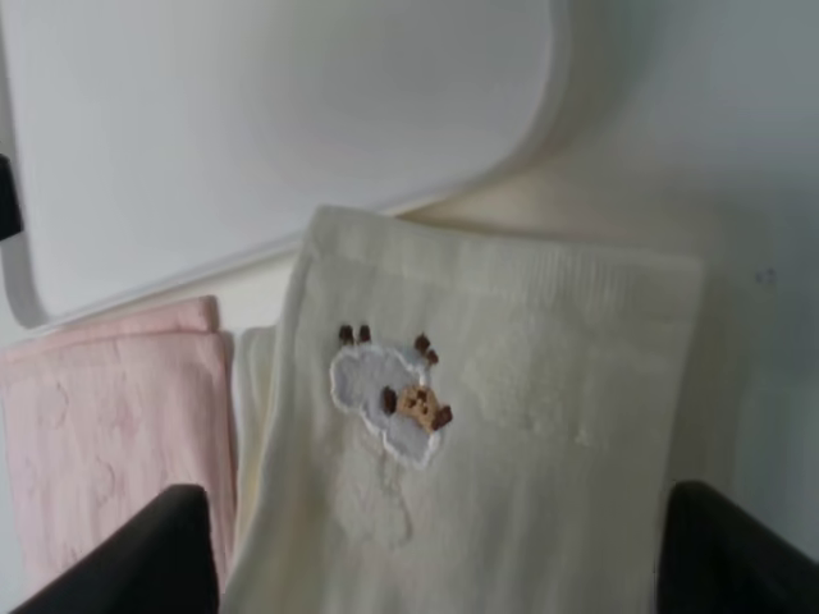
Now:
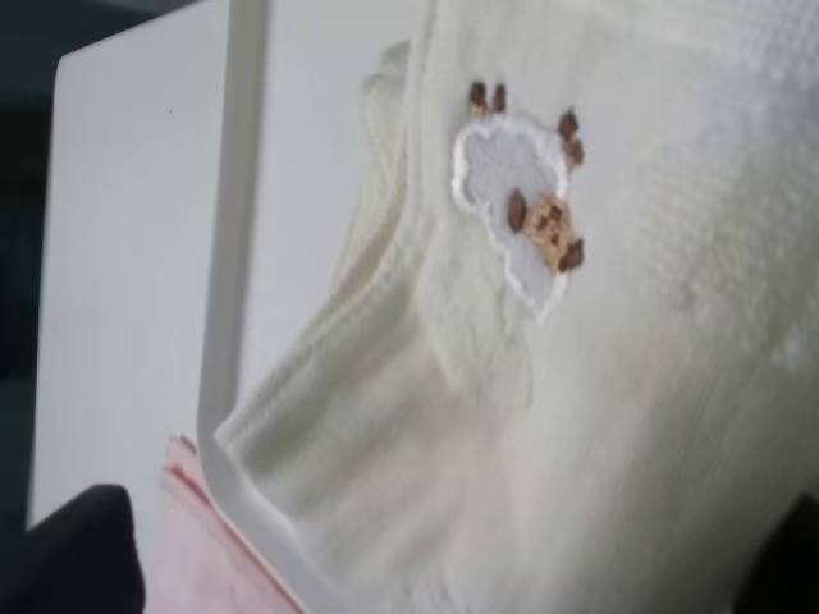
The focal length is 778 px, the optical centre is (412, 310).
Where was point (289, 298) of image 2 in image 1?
[41, 123]
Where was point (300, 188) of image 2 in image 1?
[30, 46]
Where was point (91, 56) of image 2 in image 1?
out of view
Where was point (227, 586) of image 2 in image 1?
[54, 382]
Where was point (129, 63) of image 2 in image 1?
out of view
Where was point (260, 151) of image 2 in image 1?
[4, 48]
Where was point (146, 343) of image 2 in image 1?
out of view
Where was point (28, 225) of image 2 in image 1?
out of view
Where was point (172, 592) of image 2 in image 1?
[23, 454]
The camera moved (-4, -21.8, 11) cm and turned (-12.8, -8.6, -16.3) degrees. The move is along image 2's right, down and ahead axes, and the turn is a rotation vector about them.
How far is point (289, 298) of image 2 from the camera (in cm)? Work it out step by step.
Same point in image 1: (41, 123)
Lens distortion: small
With the camera's turn undone = (41, 123) rotated by (12.8, 8.6, 16.3) degrees = (240, -144)
Parallax in y = -144 - 298 = -442 px
Pixels from centre = -144 - 310 = -454 px
Depth = (focal length × move down - pixels from centre × move ahead) / parallax = (778 × (-21.8) - (-454) × 11) / (-442) = (-16960.4 - (-4994)) / (-442) = -11966.4 / (-442) = 27.1 cm
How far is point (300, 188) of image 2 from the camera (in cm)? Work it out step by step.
Same point in image 1: (30, 46)
Lens distortion: small
With the camera's turn undone = (30, 46) rotated by (12.8, 8.6, 16.3) degrees = (247, -235)
Parallax in y = -235 - 188 = -423 px
Pixels from centre = -235 - 310 = -545 px
Depth = (focal length × move down - pixels from centre × move ahead) / parallax = (778 × (-21.8) - (-545) × 11) / (-423) = (-16960.4 - (-5995)) / (-423) = -10965.4 / (-423) = 25.9 cm
